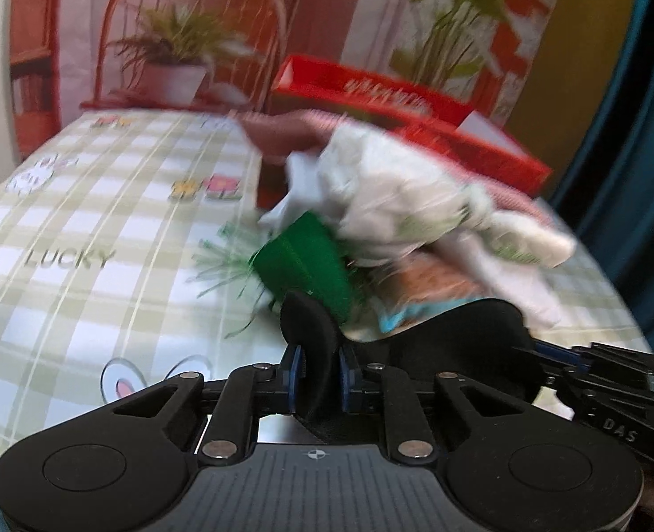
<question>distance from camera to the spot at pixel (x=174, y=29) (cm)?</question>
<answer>Its depth is about 48.4 cm.</answer>
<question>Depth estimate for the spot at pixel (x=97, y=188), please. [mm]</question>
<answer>About 288 mm.</answer>
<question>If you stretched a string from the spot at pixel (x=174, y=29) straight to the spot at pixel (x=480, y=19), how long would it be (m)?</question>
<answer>My estimate is 0.610 m.</answer>
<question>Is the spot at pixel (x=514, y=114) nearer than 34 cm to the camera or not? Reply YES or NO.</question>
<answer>NO</answer>
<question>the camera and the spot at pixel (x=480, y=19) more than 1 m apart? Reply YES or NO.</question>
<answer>NO</answer>
